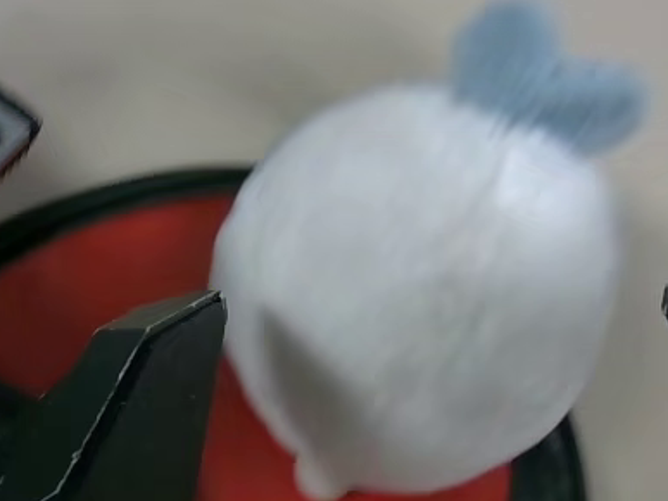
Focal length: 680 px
- How far off is the fuzzy white plush toy at [418, 284] from whoever took this picture?
- approx. 10.1 cm
- Is the spot at pixel [318, 330] located more distant from the camera compared to the spot at pixel [78, 294]? Yes or no?
- no
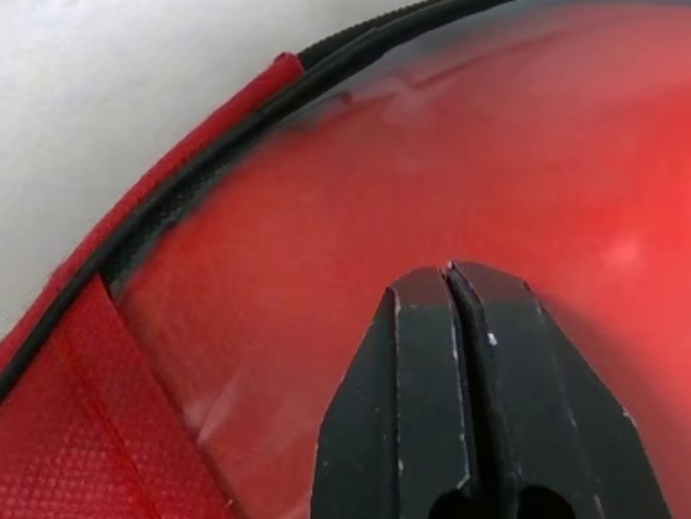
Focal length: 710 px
- How far off is the spot at pixel [222, 386] from whoever took this picture?
- approx. 10.5 cm
- Is the spot at pixel [459, 168] located more distant from the camera compared to the spot at pixel [65, 86]? Yes or no?
- no
